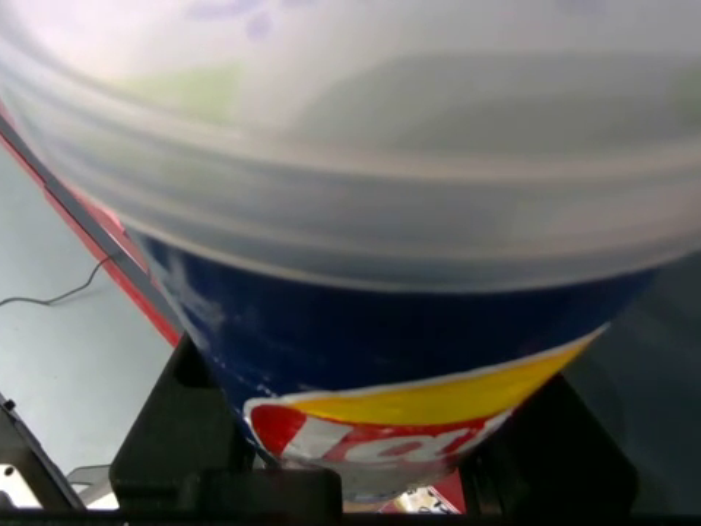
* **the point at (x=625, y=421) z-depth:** 25.4cm
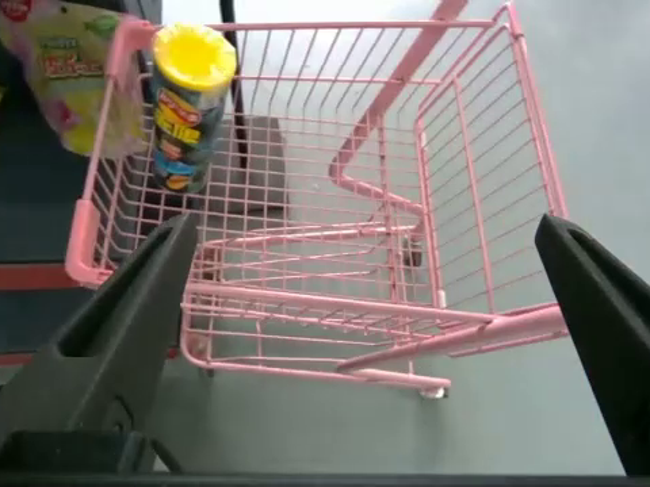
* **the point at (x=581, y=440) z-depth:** 113.9cm
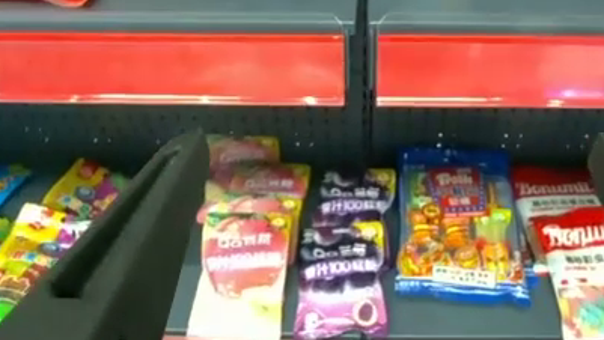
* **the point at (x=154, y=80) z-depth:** 29.7cm
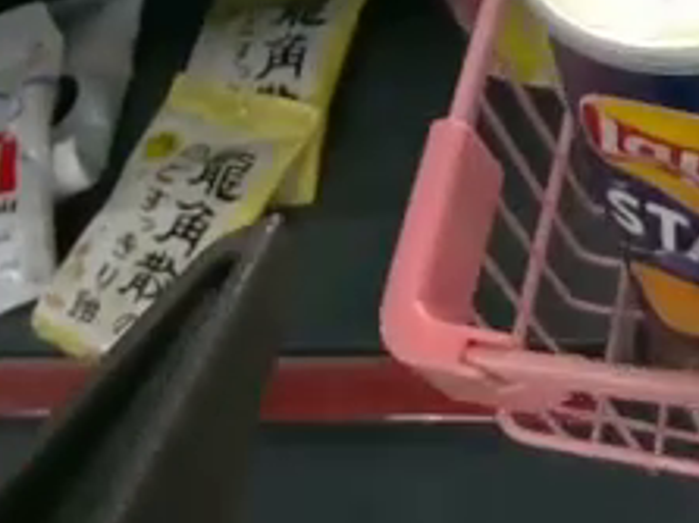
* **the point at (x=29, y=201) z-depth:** 72.3cm
